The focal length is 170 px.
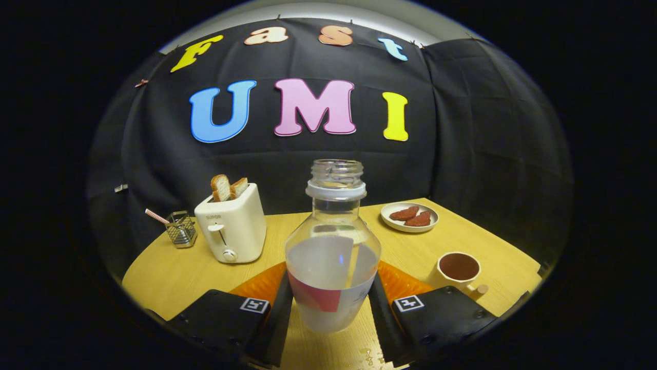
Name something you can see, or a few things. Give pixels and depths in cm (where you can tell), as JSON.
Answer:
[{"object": "white plate", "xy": [409, 216], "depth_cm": 50.8}, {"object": "white toaster", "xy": [233, 223], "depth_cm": 28.2}, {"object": "bottle", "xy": [332, 257], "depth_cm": 8.5}, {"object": "ridged orange coaster", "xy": [262, 282], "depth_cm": 9.3}, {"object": "small wire basket", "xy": [180, 228]}, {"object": "cup", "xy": [458, 270], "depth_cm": 19.5}]

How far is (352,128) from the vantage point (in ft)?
2.257

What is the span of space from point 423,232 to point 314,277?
468 mm

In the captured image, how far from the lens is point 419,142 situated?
32.85 inches

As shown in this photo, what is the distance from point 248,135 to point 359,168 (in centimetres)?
62.6

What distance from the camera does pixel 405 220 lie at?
1.658 feet

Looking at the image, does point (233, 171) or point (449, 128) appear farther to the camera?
point (449, 128)

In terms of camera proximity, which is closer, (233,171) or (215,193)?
(215,193)

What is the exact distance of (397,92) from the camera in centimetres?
70.7

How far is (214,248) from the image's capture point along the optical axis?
281 mm

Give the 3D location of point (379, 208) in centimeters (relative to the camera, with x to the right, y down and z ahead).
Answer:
(18.2, 7.6, 63.1)

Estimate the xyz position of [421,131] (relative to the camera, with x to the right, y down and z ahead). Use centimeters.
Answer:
(51.4, -40.1, 81.9)

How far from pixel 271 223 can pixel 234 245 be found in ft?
0.786

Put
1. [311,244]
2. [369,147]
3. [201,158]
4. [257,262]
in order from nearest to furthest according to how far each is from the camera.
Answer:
[311,244], [257,262], [201,158], [369,147]

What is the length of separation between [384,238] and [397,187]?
1.644 feet

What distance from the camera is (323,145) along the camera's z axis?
67.1 cm

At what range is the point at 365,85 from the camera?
64.7 centimetres

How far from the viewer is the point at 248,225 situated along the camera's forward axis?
1.034ft
